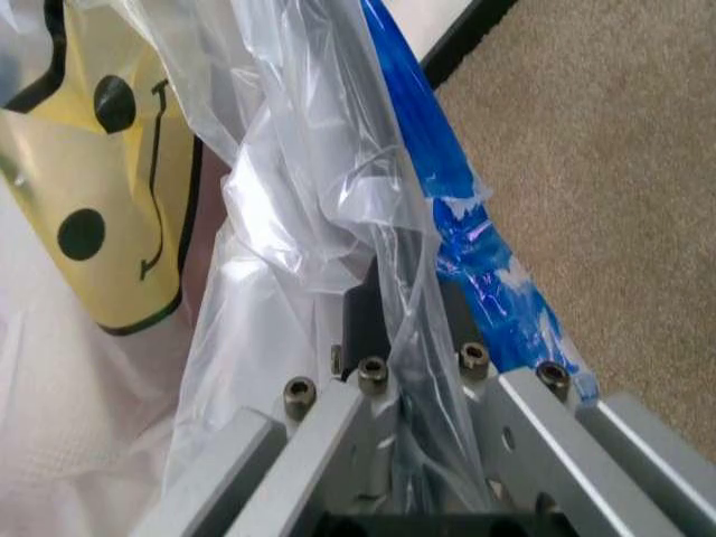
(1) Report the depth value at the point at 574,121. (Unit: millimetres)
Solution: The point at 574,121 sits about 420 millimetres away.
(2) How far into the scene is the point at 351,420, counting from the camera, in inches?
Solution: 3.0 inches from the camera.
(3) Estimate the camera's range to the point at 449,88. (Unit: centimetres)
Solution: Its depth is about 52.3 centimetres.
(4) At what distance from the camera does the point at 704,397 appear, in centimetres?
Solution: It's roughly 30.2 centimetres from the lens.
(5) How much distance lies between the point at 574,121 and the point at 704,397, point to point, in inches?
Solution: About 9.6 inches.
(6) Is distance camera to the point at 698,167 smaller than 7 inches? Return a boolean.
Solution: False
